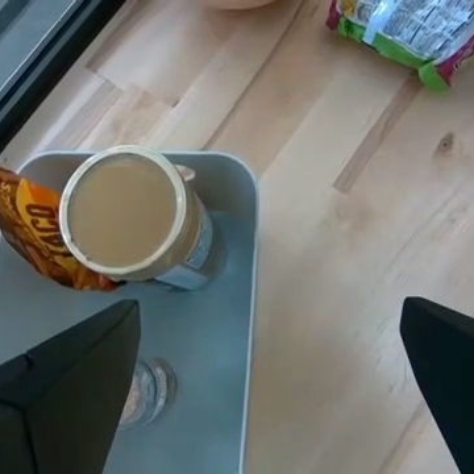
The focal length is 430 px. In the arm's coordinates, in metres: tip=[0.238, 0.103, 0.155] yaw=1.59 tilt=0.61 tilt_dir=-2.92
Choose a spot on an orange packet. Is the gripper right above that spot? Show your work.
Orange packet: at (25, 224)
Spot straight below the gripper: (286, 334)
Offset right in the image ~ -0.126 m
Offset up in the image ~ 0.050 m
Image right, in the arm's axes = (cos(yaw), sin(yaw)) = (cos(1.59), sin(1.59)) = (-0.019, 1.000)
Image up, in the arm's axes = (-sin(yaw), cos(yaw)) = (-1.000, -0.019)
Move = offset right * image right + offset up * image up = -0.126 * (-0.019, 1.000) + 0.050 * (-1.000, -0.019) = (-0.048, -0.127) m
Goal = tip + move = (0.238, 0.103) + (-0.048, -0.127) = (0.190, -0.024) m
Length of the move = sqrt((-0.048)**2 + (-0.127)**2) = 0.136 m
Lined up (within 0.02 m)? 0.136 >= 0.02, so no
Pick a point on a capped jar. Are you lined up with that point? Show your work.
Capped jar: at (131, 217)
Spot straight below the gripper: (286, 334)
Offset right in the image ~ -0.063 m
Offset up in the image ~ 0.046 m
Image right, in the arm's axes = (cos(yaw), sin(yaw)) = (cos(1.59), sin(1.59)) = (-0.019, 1.000)
Image up, in the arm's axes = (-sin(yaw), cos(yaw)) = (-1.000, -0.019)
Move = offset right * image right + offset up * image up = -0.063 * (-0.019, 1.000) + 0.046 * (-1.000, -0.019) = (-0.045, -0.064) m
Goal = tip + move = (0.238, 0.103) + (-0.045, -0.064) = (0.193, 0.039) m
Length of the move = sqrt((-0.045)**2 + (-0.064)**2) = 0.078 m
Lined up (within 0.02 m)? 0.078 >= 0.02, so no
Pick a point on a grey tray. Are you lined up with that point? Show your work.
Grey tray: at (229, 331)
Spot straight below the gripper: (286, 334)
Offset right in the image ~ -0.037 m
Offset up in the image ~ 0.002 m
Image right, in the arm's axes = (cos(yaw), sin(yaw)) = (cos(1.59), sin(1.59)) = (-0.019, 1.000)
Image up, in the arm's axes = (-sin(yaw), cos(yaw)) = (-1.000, -0.019)
Move = offset right * image right + offset up * image up = -0.037 * (-0.019, 1.000) + 0.002 * (-1.000, -0.019) = (-0.001, -0.037) m
Goal = tip + move = (0.238, 0.103) + (-0.001, -0.037) = (0.237, 0.066) m
Length of the move = sqrt((-0.001)**2 + (-0.037)**2) = 0.037 m
Lined up (within 0.02 m)? 0.037 >= 0.02, so no
